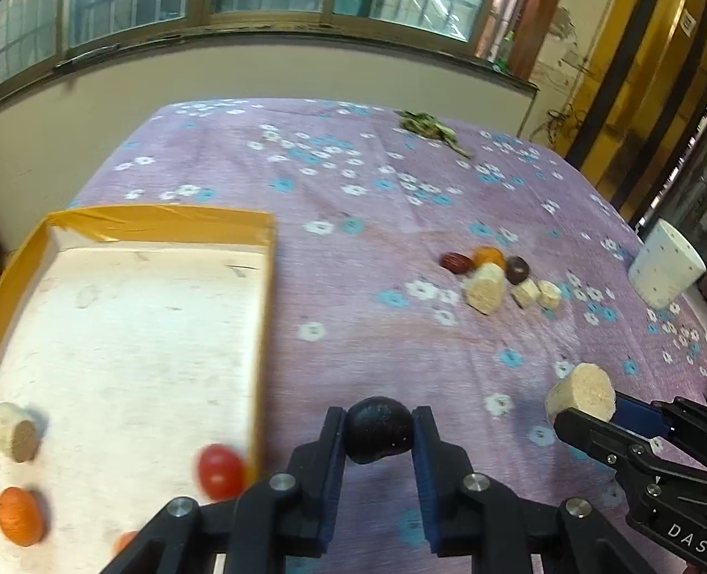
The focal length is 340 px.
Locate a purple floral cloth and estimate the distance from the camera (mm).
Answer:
(383, 196), 373 mm

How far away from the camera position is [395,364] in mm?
226

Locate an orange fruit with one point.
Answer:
(20,516)

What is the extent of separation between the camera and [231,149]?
1.332 ft

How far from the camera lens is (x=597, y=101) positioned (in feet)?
3.444

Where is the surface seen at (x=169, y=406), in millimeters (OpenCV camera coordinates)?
(-113, 69, 176)

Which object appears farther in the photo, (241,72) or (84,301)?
(241,72)

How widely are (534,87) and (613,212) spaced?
969mm

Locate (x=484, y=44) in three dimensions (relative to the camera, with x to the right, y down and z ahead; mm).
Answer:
(519, -1054, 1100)

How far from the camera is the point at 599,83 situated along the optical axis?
101.8 centimetres

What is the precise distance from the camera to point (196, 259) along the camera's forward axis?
26.1cm

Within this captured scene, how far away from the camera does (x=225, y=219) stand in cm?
25.5

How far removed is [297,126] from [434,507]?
0.535 metres

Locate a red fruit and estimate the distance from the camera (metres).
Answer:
[222,471], 0.137 metres

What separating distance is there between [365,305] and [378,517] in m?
0.152

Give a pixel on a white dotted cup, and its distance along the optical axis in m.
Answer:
(666, 265), 0.307 m

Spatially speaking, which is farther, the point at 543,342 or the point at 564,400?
the point at 543,342

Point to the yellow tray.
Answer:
(266,290)

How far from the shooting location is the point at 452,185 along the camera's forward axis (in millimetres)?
431

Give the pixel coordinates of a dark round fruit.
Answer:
(380, 436)

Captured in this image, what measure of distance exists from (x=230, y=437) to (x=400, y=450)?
0.113 m

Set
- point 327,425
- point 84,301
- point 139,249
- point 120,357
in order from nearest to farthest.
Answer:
1. point 327,425
2. point 120,357
3. point 84,301
4. point 139,249

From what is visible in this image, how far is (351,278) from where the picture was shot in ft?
0.911
